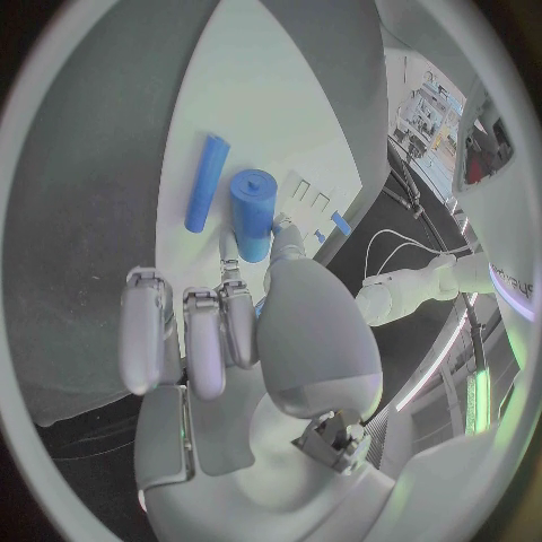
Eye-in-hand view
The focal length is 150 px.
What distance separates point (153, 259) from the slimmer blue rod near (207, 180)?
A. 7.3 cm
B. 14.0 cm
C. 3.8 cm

A

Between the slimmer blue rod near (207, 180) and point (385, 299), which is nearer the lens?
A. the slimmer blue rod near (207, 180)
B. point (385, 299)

A

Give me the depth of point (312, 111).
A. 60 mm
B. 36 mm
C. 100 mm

C

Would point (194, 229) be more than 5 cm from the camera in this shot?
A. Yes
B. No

A

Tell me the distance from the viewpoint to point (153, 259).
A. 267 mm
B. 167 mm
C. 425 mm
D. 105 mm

D

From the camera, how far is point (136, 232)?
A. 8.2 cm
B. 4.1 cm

A

